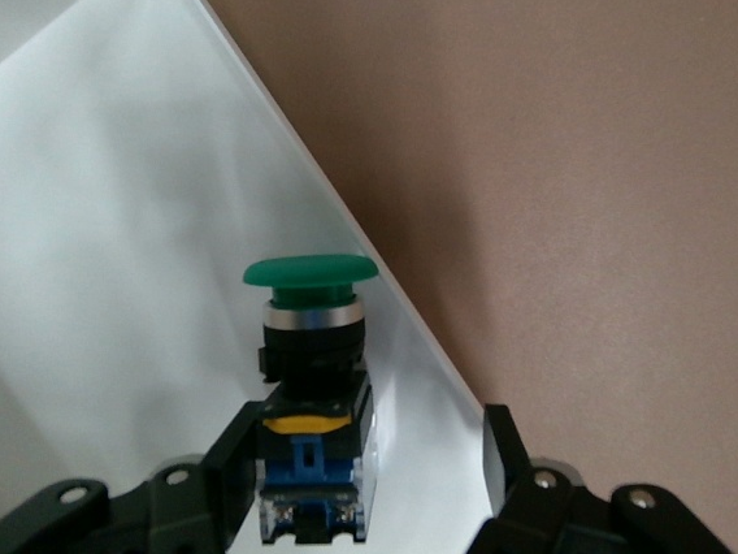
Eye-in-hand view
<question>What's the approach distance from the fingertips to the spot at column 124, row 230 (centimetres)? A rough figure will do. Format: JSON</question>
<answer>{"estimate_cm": 2}</answer>
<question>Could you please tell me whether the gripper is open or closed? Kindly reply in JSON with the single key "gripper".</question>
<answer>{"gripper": "open"}</answer>
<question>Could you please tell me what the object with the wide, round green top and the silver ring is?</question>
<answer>It is a push button.</answer>
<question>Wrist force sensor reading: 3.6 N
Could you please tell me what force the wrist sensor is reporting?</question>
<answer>The wrist force sensor is reporting 3.6 N.</answer>
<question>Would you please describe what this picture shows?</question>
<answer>A push button with a green top and a black and blue body stands between two black gripper fingers, with a whitish surface on the left and a plain brown surface on the right.</answer>
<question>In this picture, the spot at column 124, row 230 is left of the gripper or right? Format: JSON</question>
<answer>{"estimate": "left"}</answer>
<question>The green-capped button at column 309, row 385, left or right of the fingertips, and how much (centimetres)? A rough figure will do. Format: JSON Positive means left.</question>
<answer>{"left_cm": 2}</answer>
